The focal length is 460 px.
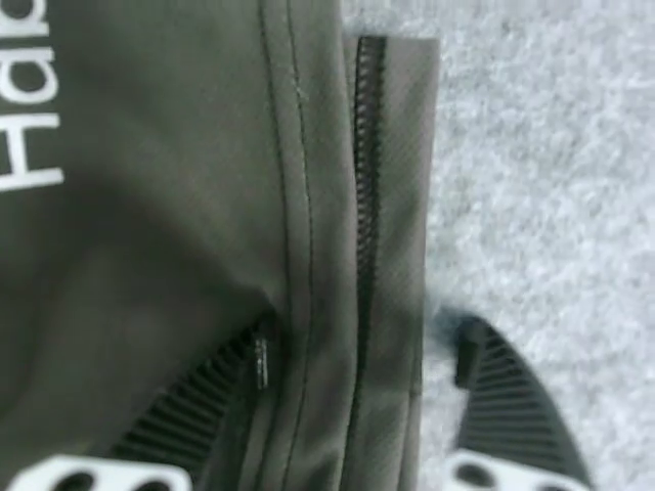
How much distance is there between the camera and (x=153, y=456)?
0.080 meters

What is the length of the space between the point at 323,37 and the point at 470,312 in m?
0.078

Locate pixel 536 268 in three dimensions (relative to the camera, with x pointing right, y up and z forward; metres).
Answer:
(0.051, -0.006, 0.118)

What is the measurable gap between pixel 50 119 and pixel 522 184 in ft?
0.381

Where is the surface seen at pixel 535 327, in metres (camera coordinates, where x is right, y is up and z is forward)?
(0.052, -0.021, 0.119)

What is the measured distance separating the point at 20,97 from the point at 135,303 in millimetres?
56

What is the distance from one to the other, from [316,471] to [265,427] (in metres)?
0.016

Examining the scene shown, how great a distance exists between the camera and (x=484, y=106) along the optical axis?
116mm

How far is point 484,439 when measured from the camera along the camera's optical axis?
8.4cm

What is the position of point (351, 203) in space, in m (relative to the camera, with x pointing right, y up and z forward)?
(0.004, 0.010, 0.111)

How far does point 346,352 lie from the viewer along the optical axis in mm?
114

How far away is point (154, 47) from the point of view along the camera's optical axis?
4.37 inches

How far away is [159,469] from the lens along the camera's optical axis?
0.254 feet

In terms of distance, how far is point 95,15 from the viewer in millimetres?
110

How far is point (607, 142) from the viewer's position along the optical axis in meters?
0.115

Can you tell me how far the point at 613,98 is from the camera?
0.114 meters

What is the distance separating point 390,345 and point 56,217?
3.42 inches
